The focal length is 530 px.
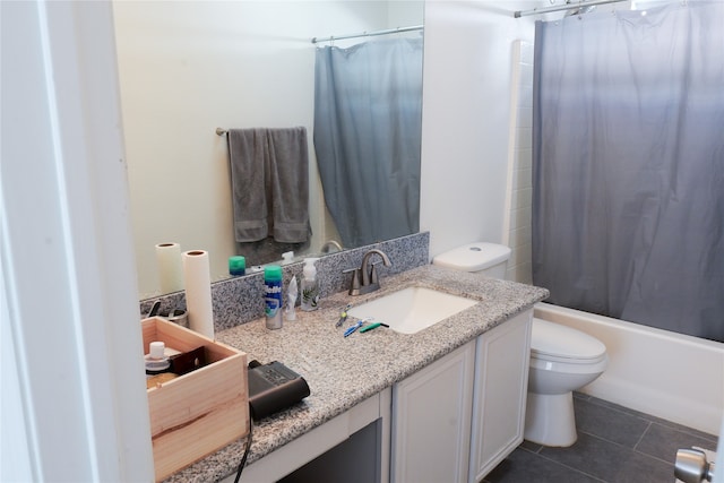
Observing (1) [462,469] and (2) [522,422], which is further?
(2) [522,422]

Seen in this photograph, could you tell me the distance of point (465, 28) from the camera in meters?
2.26

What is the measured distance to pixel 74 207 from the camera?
0.43 meters

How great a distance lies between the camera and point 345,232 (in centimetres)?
192

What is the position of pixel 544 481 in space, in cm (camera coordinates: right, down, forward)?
(71, 93, 205)

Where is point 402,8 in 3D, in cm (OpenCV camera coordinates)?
(15, -88, 199)

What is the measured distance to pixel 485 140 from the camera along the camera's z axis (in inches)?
101

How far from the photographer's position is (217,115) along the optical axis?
58.4 inches

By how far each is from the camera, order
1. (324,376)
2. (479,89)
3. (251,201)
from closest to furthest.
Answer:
1. (324,376)
2. (251,201)
3. (479,89)

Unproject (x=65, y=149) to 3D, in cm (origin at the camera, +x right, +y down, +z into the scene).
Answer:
(-23, -7, 42)

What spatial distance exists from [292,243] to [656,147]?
175 centimetres

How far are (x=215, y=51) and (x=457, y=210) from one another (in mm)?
1343

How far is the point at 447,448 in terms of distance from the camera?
1.63m

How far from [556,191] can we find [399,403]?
1757 millimetres

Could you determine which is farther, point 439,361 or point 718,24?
point 718,24

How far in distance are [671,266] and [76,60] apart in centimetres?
264

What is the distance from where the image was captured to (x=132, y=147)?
4.34 feet

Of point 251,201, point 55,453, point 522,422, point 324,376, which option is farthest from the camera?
point 522,422

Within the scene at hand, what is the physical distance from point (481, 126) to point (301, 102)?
1.09 metres

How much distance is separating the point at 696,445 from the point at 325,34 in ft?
7.43

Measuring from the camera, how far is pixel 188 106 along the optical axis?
1.42 m

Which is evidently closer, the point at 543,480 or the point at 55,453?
the point at 55,453

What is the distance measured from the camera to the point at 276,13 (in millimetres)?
1608
